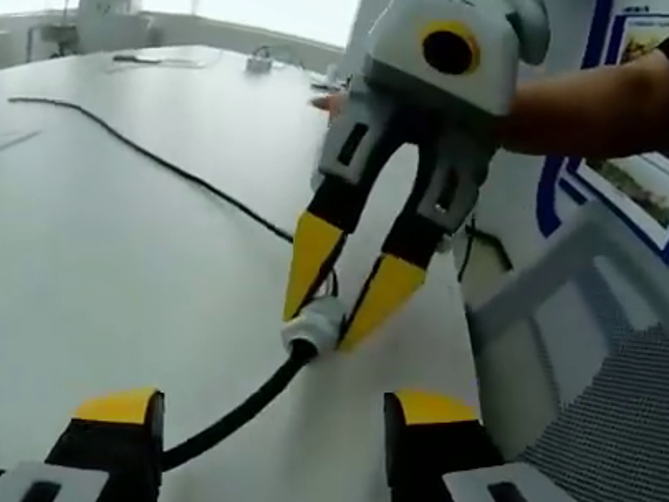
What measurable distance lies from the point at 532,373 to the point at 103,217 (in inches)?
15.42

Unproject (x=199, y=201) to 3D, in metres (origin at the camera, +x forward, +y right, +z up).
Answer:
(0.333, -0.135, 0.050)

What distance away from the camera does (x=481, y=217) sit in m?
2.563

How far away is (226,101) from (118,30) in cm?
230.4

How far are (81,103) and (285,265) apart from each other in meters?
0.533

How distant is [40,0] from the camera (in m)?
1.780

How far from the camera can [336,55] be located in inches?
82.63

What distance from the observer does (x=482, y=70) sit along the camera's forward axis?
13.4cm

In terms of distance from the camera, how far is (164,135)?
1.476 ft

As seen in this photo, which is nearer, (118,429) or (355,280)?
(118,429)

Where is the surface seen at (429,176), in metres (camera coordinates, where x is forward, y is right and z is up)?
(0.167, 0.048, 0.036)

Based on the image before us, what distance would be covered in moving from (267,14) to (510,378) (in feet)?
8.283

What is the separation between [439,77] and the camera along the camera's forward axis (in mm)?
146

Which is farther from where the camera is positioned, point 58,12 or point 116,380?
point 58,12

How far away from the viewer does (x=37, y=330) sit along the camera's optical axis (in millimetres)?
152

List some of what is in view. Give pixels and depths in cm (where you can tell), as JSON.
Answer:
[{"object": "gland", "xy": [312, 330], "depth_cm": 14.5}, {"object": "cable", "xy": [227, 418]}]

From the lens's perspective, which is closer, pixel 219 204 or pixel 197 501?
pixel 197 501

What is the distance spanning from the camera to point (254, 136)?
54.6 centimetres
